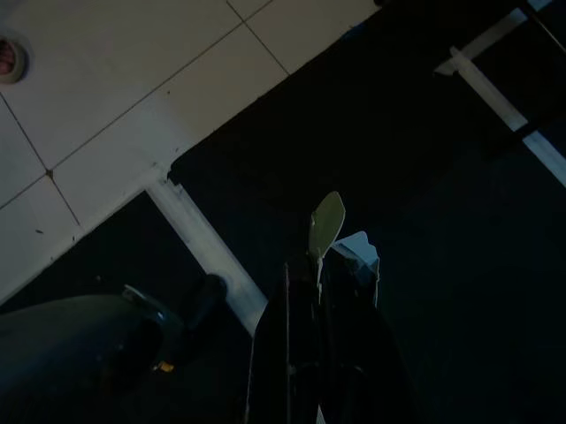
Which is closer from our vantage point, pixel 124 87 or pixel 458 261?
pixel 458 261

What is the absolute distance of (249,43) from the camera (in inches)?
34.04

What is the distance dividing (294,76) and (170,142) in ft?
1.09

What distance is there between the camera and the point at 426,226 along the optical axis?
726mm

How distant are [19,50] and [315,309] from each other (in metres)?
1.19

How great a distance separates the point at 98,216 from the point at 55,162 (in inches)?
7.73

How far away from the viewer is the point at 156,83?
879mm

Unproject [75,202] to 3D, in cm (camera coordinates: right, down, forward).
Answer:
(-48.8, -0.9, 84.8)

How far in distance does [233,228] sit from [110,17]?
666mm

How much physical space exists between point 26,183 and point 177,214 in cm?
41.6

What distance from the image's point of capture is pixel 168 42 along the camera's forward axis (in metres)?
0.90

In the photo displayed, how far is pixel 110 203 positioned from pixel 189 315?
0.34m

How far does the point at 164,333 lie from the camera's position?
0.41 m

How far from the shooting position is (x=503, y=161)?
2.424 ft

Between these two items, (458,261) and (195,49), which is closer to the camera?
(458,261)

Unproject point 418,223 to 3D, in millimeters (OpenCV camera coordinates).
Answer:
(287, 34, 730)

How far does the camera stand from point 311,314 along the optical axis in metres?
0.08

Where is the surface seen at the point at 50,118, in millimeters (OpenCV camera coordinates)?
(-584, -224, 907)

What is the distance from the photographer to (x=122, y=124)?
871mm

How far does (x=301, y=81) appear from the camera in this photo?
0.82 metres
